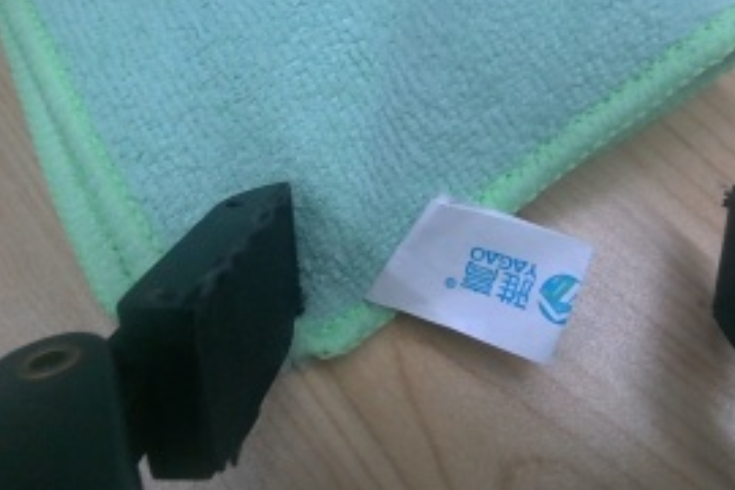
1. If the white care tag at [483, 273] slid sideways at a constant speed, which way, left or right, would get it out of the photo later?
Left.
2. Swinging the camera to the right, is the white care tag at [483, 273] lost from view later or earlier than the middle of the current shot?
Later.
